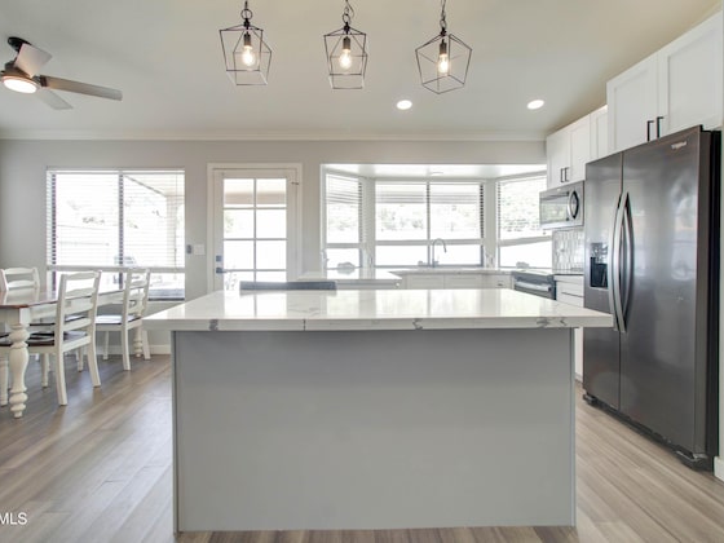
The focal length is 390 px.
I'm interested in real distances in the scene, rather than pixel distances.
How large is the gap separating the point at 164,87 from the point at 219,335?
9.85 ft

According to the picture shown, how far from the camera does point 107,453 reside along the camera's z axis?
6.81 feet

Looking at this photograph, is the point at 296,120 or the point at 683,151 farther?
the point at 296,120

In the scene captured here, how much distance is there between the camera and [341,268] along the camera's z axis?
14.2 ft

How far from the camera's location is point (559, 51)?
3134 mm

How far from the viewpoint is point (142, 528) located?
1.49 metres

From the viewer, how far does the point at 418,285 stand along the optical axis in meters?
4.47

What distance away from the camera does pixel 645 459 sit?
6.83 feet

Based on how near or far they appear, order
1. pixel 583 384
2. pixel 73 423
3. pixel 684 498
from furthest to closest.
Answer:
pixel 583 384
pixel 73 423
pixel 684 498

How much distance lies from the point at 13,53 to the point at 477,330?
3948mm

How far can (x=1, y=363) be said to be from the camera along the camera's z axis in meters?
2.71

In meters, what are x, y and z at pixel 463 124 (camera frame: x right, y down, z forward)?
(1.04, -1.52, 4.10)

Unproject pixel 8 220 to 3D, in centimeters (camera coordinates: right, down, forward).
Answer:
(-374, -54, 404)

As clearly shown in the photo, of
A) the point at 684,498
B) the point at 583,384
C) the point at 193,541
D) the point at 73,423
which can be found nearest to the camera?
the point at 193,541

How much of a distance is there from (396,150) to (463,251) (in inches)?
61.6

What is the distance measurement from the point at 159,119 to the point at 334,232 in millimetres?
2129

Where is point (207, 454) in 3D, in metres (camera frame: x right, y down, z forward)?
(-0.56, 0.66, 1.41)

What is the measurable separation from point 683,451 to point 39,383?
447 cm

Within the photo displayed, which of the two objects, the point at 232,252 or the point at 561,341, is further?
the point at 232,252

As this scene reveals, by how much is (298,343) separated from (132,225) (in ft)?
12.1

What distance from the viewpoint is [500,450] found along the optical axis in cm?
146

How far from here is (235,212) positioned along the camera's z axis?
416 centimetres

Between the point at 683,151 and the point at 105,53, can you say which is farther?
the point at 105,53
